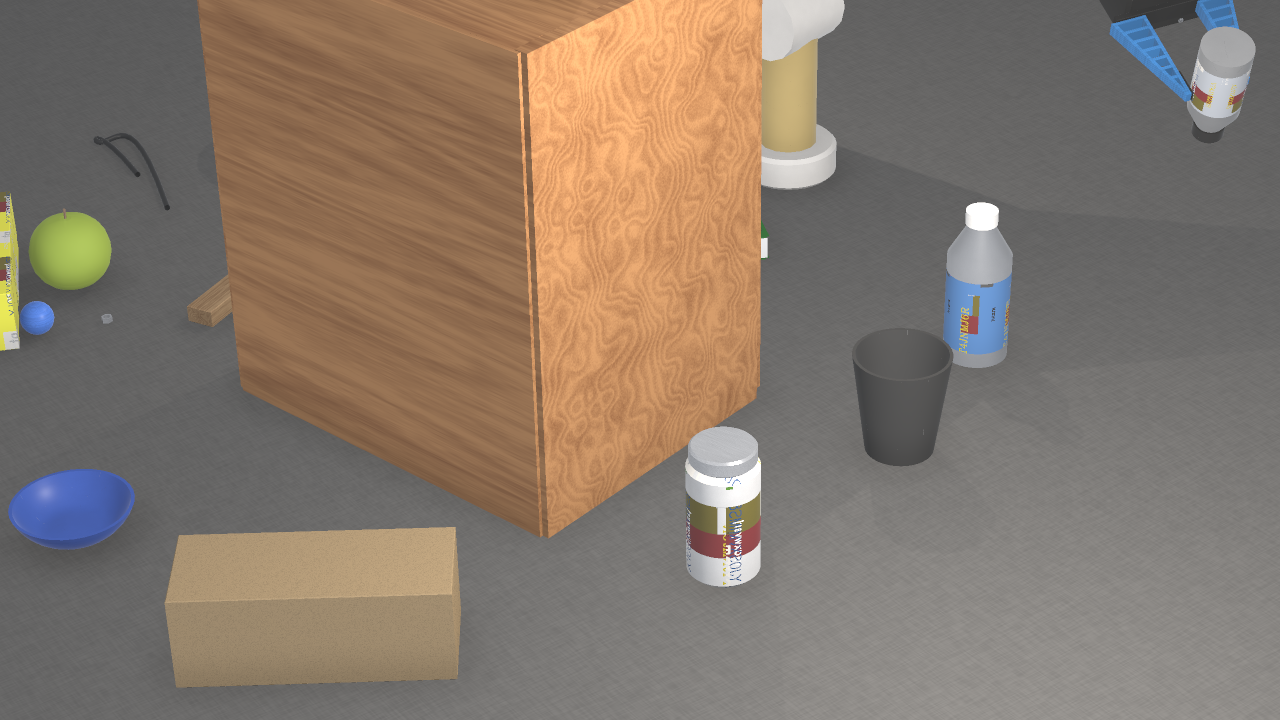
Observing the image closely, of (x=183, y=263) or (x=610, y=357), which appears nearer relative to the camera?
(x=610, y=357)

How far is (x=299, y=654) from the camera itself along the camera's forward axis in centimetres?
213.4

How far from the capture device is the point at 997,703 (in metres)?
2.114

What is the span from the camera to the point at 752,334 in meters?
2.453

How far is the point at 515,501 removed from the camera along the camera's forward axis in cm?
231.6

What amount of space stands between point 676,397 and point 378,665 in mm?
404

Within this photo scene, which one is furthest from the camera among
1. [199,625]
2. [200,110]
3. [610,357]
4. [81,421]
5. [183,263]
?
[200,110]

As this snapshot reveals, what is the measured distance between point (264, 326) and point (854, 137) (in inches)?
30.55

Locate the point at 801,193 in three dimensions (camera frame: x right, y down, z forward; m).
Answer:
(0.169, -0.174, 2.830)

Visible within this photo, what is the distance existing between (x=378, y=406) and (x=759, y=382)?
1.181ft

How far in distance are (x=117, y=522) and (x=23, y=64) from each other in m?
1.000

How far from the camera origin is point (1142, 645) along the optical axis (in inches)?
85.52

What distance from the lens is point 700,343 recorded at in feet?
7.849

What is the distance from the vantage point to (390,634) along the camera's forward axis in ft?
6.974

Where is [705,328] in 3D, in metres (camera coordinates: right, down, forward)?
(0.058, -0.028, 2.391)

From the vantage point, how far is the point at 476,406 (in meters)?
2.296

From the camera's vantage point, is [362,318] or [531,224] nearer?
[531,224]

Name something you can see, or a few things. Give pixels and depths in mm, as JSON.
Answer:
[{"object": "box", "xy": [314, 607], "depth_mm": 2110}, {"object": "bottle", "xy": [978, 290], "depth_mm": 2488}]
